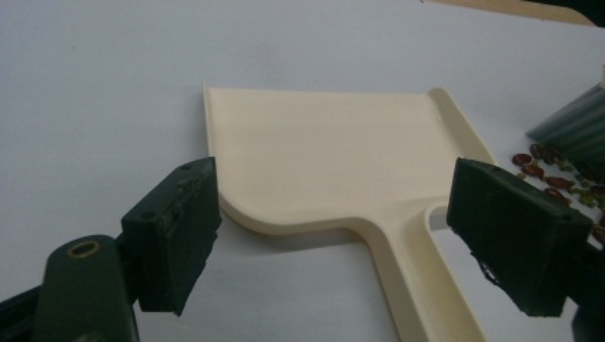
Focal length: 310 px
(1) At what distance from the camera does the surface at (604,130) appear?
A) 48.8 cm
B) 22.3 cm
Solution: B
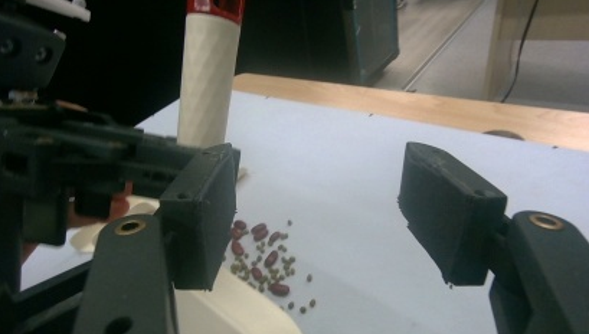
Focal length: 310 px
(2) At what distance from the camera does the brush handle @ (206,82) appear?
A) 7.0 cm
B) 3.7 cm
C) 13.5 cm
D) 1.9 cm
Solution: C
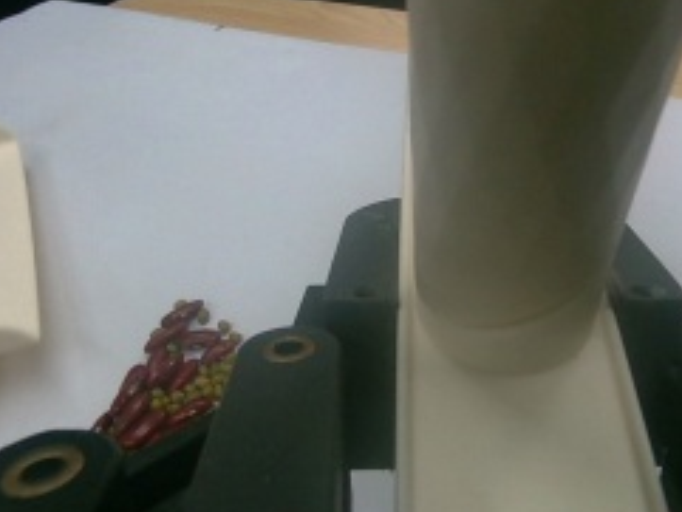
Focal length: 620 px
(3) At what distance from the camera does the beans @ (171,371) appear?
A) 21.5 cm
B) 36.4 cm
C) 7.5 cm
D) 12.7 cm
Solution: A
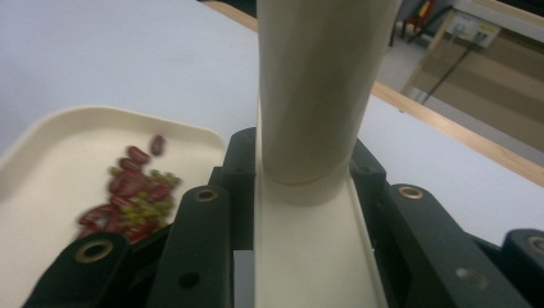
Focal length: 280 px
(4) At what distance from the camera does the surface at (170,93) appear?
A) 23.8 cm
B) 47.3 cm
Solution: A
